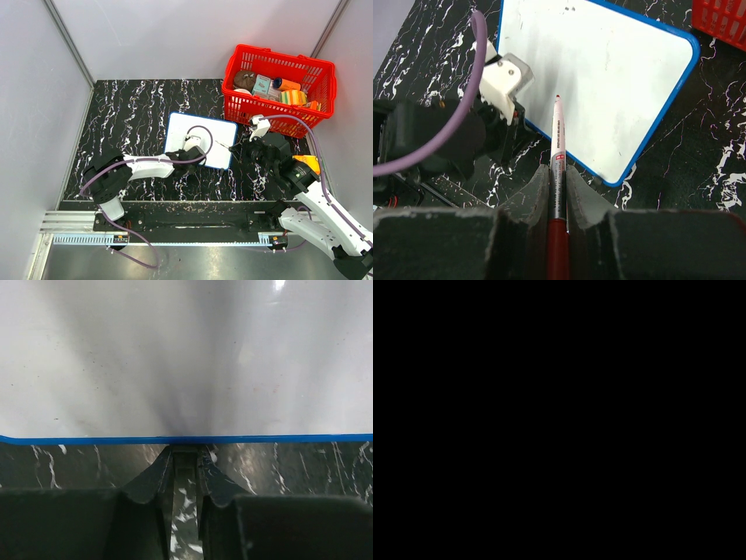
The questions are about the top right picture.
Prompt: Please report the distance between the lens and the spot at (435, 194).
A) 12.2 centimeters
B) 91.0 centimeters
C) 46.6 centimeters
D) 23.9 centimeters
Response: C)

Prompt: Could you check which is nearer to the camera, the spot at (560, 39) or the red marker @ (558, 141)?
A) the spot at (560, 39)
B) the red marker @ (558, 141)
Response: B)

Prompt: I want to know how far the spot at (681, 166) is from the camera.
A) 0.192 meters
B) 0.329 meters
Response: B)

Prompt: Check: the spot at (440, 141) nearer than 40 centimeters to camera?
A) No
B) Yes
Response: B)

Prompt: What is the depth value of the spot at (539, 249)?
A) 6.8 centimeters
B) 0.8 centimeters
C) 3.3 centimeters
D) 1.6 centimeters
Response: A)

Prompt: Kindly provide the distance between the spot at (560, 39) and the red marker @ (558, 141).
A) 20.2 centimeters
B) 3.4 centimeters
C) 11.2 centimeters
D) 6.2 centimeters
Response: A)

